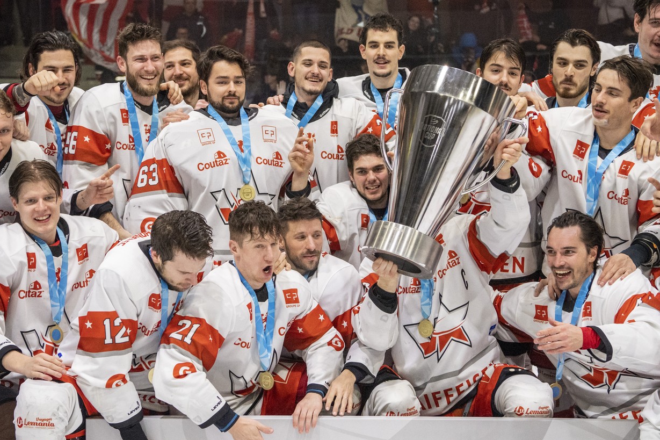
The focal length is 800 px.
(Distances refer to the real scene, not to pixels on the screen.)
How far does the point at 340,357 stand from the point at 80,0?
6.18m

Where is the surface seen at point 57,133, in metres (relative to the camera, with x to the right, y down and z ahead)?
(-1.61, -0.51, 4.73)

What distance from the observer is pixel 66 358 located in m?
3.77

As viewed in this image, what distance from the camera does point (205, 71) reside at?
458 centimetres

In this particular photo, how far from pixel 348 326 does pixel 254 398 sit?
0.60m

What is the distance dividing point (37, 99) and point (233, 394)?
221cm

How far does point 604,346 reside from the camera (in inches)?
136

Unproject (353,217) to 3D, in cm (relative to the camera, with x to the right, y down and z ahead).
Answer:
(13, -1, 433)

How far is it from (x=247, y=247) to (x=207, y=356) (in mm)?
512

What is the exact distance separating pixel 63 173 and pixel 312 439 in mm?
2276

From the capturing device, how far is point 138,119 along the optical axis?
15.4 ft

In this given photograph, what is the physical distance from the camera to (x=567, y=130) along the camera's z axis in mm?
4219

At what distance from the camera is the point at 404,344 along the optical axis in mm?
3983

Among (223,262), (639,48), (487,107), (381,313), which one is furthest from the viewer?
(639,48)

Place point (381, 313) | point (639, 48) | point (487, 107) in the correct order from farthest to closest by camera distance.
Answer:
point (639, 48), point (381, 313), point (487, 107)

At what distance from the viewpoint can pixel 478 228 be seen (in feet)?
12.9

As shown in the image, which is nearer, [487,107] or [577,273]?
[487,107]

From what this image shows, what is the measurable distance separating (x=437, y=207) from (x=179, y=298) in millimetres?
1306

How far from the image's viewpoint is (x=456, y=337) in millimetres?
3955

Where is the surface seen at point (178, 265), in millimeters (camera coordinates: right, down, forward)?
(-660, 198, 3478)

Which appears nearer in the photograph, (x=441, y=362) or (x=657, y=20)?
(x=441, y=362)

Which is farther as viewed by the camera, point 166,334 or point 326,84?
point 326,84

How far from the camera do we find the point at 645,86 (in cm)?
407
